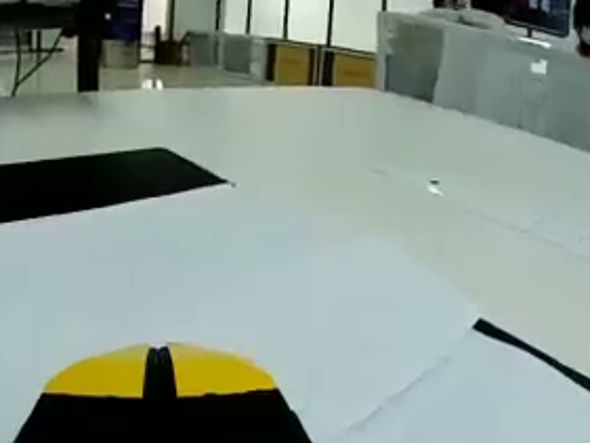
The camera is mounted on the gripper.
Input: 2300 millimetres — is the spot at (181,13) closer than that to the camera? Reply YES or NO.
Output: NO
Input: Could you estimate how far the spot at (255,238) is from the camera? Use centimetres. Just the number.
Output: 25.2
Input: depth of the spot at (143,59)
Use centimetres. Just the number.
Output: 486.3
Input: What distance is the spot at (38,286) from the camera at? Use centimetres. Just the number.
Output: 16.7
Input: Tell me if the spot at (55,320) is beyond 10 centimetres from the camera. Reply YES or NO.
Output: YES
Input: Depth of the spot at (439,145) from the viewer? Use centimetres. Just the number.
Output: 56.9
